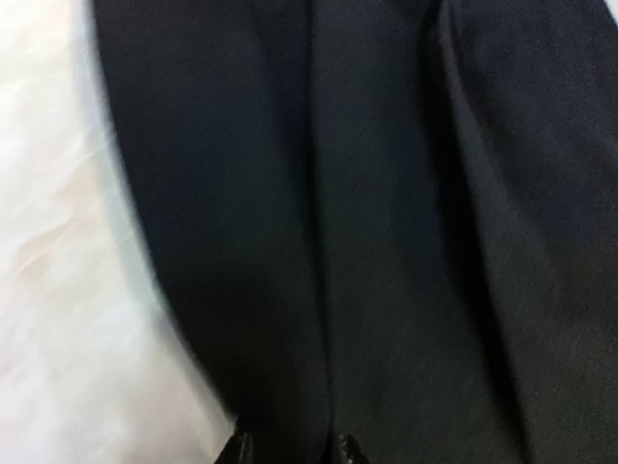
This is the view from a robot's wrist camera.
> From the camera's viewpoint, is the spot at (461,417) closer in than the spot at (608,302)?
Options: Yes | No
Yes
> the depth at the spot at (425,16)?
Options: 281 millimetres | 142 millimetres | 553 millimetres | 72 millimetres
142 millimetres
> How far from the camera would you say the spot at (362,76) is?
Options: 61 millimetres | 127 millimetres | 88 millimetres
127 millimetres
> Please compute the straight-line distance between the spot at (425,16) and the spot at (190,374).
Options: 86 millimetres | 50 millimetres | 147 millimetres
147 millimetres
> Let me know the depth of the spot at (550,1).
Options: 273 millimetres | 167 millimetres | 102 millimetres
167 millimetres
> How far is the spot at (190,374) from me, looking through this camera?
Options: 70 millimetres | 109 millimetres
109 millimetres
